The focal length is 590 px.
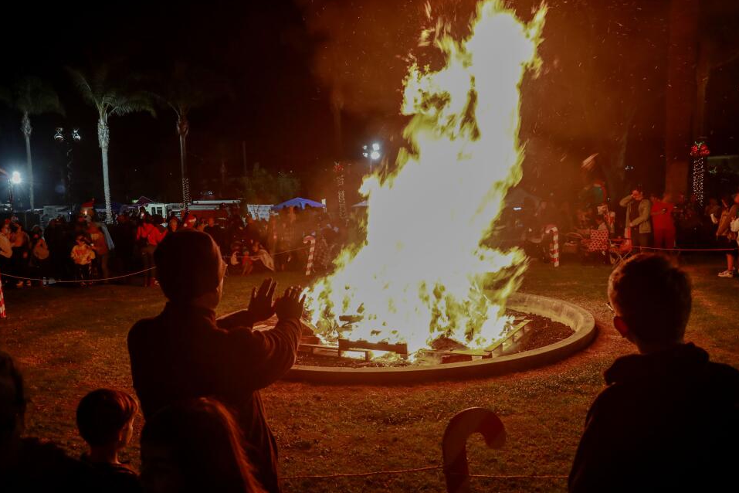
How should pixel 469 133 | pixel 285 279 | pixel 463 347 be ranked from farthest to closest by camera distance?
pixel 285 279, pixel 469 133, pixel 463 347

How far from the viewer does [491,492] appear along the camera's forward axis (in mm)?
4714

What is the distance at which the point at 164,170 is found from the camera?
210 ft

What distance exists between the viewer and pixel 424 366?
7639mm

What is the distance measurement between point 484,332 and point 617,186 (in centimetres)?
2281

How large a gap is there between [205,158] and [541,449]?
197 ft

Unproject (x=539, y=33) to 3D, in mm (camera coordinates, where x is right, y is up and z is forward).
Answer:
(3625, 4541, 12644)

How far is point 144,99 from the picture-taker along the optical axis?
39726 millimetres

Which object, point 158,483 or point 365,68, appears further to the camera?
point 365,68

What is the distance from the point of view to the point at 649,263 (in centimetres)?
217

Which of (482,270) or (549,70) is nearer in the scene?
(482,270)

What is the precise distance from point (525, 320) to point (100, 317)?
8459 millimetres

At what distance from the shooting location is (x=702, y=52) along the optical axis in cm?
2795

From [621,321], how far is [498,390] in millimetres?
5082

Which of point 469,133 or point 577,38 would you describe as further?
point 577,38

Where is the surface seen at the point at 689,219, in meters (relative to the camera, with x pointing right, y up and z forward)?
(11.24, 0.96, 20.87)

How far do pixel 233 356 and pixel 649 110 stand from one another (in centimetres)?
3488

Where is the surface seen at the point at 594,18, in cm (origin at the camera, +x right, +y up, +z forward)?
(944, 955, 2493)

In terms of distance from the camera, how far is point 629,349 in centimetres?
887

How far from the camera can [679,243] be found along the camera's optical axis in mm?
21330

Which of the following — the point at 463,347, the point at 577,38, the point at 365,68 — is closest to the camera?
the point at 463,347

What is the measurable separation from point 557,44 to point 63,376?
2397 cm

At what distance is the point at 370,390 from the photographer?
734 cm
